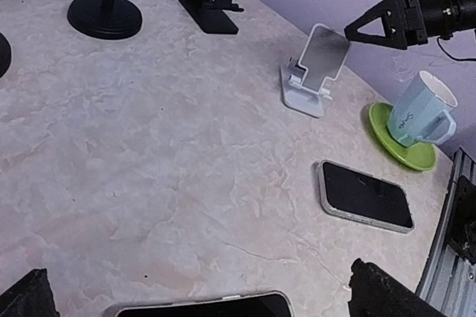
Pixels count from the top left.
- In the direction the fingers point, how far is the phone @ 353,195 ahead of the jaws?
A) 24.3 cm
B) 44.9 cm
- A
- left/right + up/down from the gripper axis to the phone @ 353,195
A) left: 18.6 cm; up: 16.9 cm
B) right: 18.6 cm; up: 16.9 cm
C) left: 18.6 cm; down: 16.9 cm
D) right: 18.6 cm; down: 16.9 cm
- D
